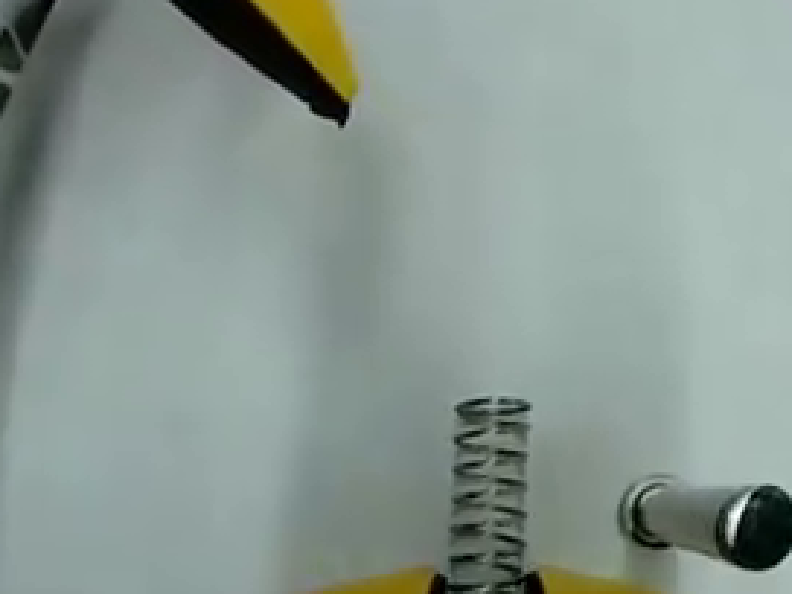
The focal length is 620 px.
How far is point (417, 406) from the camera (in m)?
0.135
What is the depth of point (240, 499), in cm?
13.0
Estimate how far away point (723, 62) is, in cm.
16.1
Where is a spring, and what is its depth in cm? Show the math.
Location: (493, 481)
Opposite edges: (453, 520), (526, 521)
Apparent span = sqrt((526 - 453)^2 + (521 - 520)^2) = 73 px
True span: about 1.5 cm
Distance = focal length * true span / apparent span = 620 * 1.5 / 73 = 12.7 cm
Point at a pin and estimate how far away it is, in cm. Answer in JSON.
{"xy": [709, 519], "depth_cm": 7.9}
